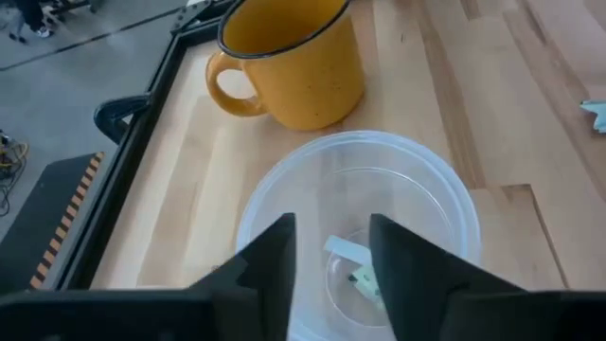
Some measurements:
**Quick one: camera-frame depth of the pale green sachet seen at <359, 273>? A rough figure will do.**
Roughly 20 centimeters

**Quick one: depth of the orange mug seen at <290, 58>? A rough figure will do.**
Roughly 21 centimeters

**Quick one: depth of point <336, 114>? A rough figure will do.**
Roughly 27 centimeters

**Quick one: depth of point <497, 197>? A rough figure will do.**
Roughly 20 centimeters

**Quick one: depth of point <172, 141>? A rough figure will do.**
Roughly 35 centimeters

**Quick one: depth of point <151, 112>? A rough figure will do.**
Roughly 37 centimeters

